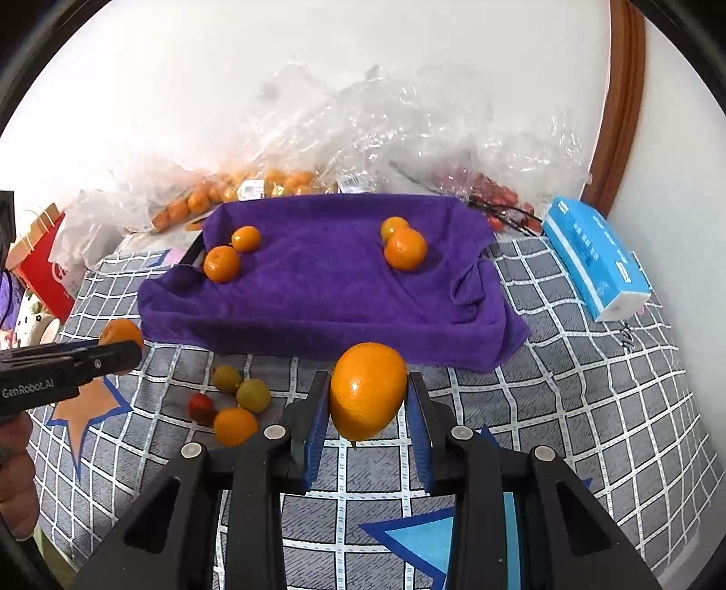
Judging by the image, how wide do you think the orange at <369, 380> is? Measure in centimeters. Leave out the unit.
2.9
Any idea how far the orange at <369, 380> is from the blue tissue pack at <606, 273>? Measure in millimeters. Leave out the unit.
271
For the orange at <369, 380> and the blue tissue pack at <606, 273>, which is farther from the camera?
blue tissue pack
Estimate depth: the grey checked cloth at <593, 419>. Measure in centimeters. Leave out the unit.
16.4
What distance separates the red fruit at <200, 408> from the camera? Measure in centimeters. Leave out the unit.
17.7
